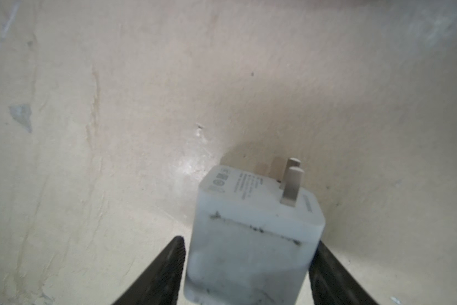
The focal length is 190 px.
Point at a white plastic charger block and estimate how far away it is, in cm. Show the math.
Location: (257, 233)
Opposite edges: (192, 229), (315, 248)
Span in pixels = √((315 - 192)² + (248 - 229)²) = 124 px
Actual span ≈ 5.1 cm
Depth = focal length · actual span / span in pixels = 190 · 5.1 / 124 = 7.8 cm
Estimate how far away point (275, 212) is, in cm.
7.4
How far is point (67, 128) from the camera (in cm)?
11.4
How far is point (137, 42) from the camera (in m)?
0.096
